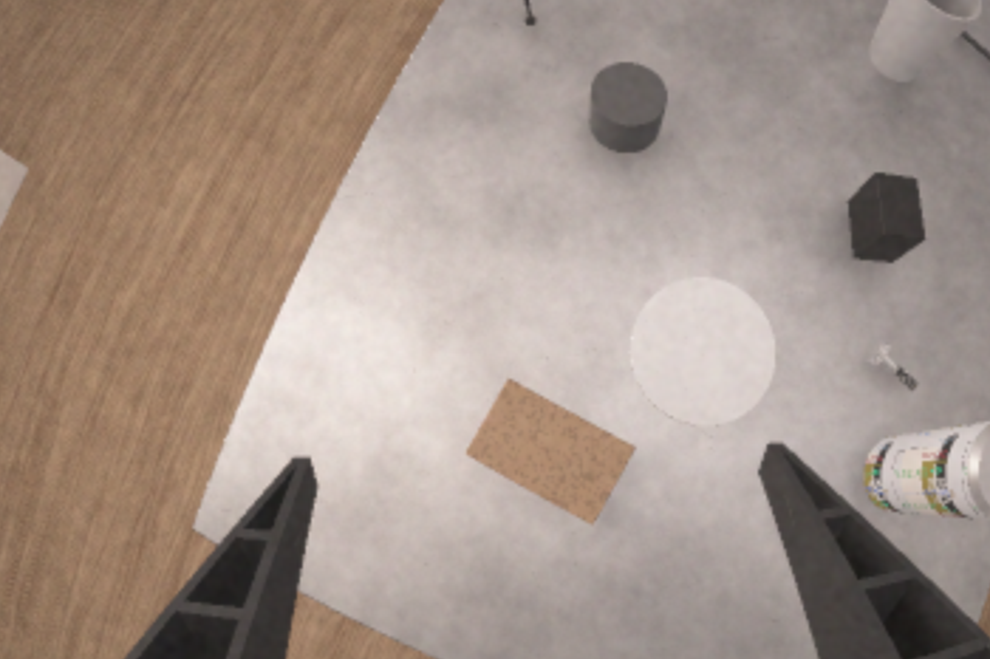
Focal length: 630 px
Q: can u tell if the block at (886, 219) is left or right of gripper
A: Right
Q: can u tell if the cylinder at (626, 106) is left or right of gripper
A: Right
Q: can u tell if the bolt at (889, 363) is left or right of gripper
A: Right
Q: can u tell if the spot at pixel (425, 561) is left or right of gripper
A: Left
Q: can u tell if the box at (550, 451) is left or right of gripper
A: Right
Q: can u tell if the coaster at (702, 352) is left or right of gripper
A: Right
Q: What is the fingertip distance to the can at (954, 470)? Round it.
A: 26 cm
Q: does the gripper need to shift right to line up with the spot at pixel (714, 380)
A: Yes
